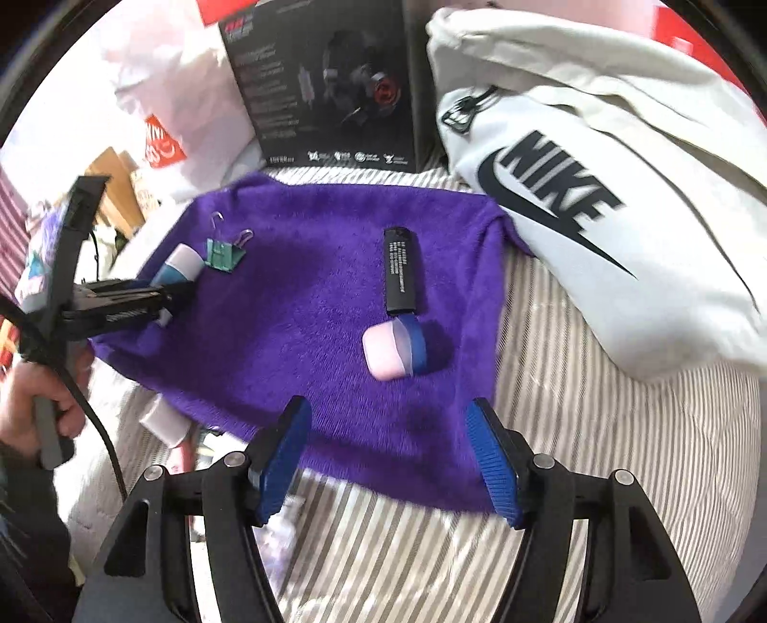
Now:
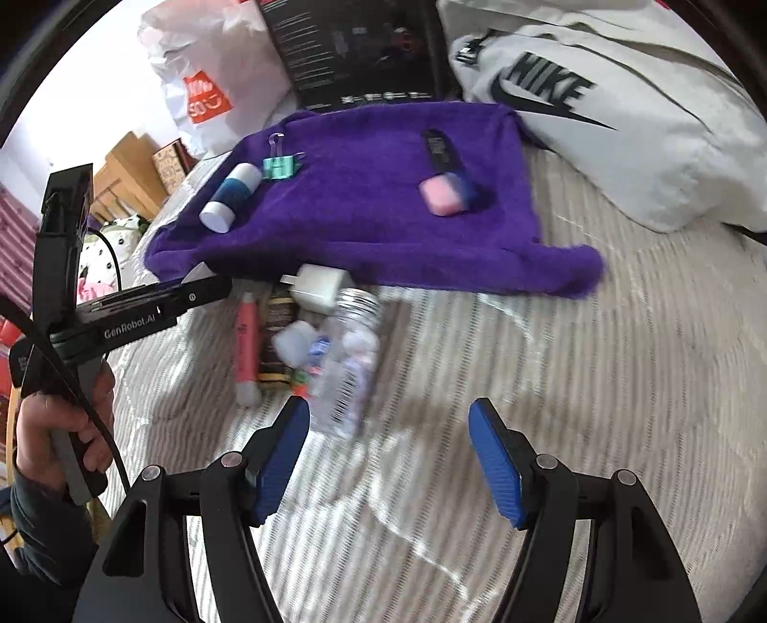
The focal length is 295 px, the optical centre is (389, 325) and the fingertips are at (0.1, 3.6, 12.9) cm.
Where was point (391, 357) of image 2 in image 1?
[310, 539]
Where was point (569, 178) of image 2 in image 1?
[557, 309]
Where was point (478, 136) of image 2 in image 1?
[453, 245]
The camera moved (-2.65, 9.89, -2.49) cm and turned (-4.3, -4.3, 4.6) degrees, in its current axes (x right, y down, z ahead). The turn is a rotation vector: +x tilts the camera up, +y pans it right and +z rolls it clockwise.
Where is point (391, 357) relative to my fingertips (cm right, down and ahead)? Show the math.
Match in image 1: (310, 539)
Lens distortion: too large to triangulate
Depth by eye ≈ 17.3 cm
Right of the camera = (x − centre x) × depth / focal length = (391 − 389) × 17.3 / 295 = 0.1 cm
Down from the camera = (y − centre y) × depth / focal length = (357 − 325) × 17.3 / 295 = 1.9 cm
From the fingertips = (right, down, depth) − fingertips = (0.1, 1.9, 17.3) − (0.1, 3.6, 12.9) = (0.0, -1.7, 4.4) cm
Between the fingers? no
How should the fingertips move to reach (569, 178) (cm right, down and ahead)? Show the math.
Match in image 1: (557, 309)
Lens distortion: too large to triangulate
Depth by eye ≈ 20.8 cm
Right of the camera ≈ 16.4 cm
Down from the camera ≈ -13.5 cm
From the fingertips = (right, down, depth) − fingertips = (16.4, -13.5, 20.8) − (0.1, 3.6, 12.9) = (16.3, -17.1, 7.9) cm
Between the fingers? no
